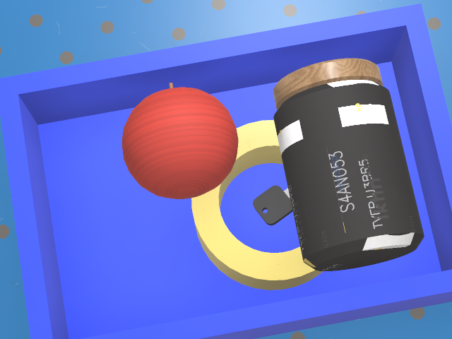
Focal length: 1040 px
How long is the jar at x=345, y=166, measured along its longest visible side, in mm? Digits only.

136

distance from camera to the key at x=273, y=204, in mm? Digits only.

715

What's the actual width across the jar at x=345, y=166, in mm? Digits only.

77

